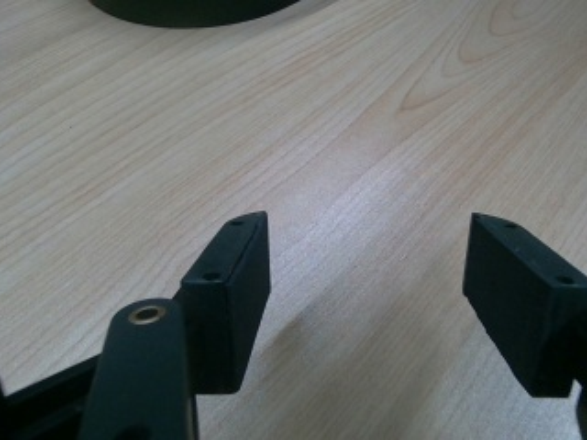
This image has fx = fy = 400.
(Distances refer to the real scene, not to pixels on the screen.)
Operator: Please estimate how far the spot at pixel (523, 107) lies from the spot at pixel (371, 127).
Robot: 6.7 centimeters
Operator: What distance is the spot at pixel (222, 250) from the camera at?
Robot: 8.0 centimeters
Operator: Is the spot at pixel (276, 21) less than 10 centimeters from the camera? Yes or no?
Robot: No
